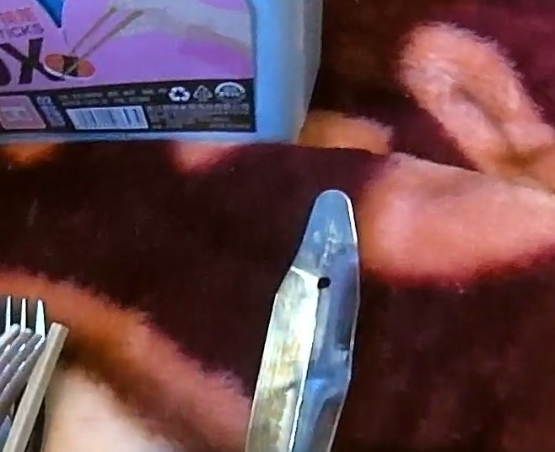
- Need depth of the steel knife at (297,380) from the camera.
- 10.8 centimetres
- How long would a straight line from the surface at (536,435) to the steel knife at (297,380) be?
- 6.6 centimetres
- For the surface at (439,450) and the surface at (206,313), whose distance to the camera is larger?
- The surface at (206,313)
- The surface at (74,90) — depth?
- 15.0 centimetres
- Any idea how far the surface at (415,0) is from the surface at (464,63)?
- 3.7 centimetres
